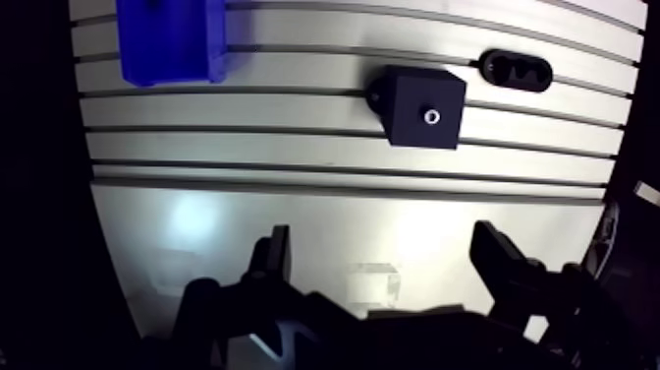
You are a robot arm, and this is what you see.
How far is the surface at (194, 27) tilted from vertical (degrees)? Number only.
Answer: 89
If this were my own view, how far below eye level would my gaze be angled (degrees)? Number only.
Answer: 65
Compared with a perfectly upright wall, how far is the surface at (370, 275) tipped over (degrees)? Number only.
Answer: 90
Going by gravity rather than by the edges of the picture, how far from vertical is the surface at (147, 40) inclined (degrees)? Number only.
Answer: 5
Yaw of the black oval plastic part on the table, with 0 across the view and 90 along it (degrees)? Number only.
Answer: 3
